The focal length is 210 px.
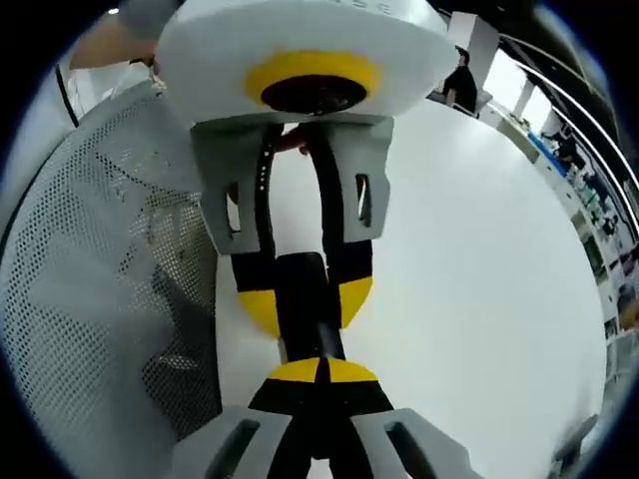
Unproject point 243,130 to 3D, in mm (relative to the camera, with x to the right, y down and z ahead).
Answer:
(-31, -51, 70)

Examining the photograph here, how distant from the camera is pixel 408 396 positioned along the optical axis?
0.410ft

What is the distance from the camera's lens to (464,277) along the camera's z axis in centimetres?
18.1

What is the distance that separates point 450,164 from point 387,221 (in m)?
0.22

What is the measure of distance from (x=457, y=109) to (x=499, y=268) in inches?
80.94

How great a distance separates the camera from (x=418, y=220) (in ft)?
0.70

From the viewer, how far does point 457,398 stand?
4.78 inches

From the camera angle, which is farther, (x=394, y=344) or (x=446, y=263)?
(x=446, y=263)

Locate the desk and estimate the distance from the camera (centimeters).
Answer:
[479,279], 18.2 centimeters

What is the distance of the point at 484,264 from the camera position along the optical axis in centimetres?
19.3

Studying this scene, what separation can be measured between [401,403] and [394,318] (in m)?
0.07

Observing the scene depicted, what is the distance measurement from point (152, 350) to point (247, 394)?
0.09m

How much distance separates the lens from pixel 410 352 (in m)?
0.14

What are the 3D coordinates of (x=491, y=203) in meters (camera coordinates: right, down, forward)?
(0.284, -0.087, 0.258)

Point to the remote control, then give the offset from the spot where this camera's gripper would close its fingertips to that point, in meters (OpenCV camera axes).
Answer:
(303, 304), offset (-0.024, -0.021, 0.018)

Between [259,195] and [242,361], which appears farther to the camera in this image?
[242,361]

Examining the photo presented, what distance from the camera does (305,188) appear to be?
0.22 m

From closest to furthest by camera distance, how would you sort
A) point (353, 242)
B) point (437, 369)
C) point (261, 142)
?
point (261, 142), point (353, 242), point (437, 369)

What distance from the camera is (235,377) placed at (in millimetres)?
122
